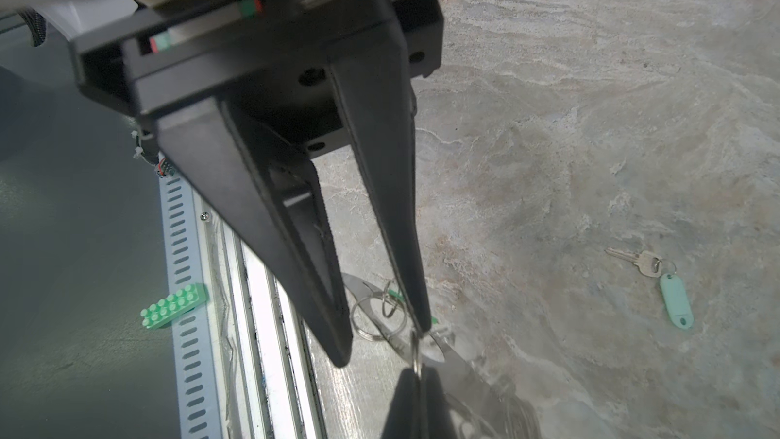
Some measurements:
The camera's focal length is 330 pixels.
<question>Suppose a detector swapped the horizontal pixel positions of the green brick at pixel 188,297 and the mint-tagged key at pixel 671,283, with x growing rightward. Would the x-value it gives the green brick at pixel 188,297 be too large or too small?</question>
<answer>Too large.</answer>
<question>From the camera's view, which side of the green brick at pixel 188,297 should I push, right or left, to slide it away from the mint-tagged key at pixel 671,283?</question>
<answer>Right.</answer>
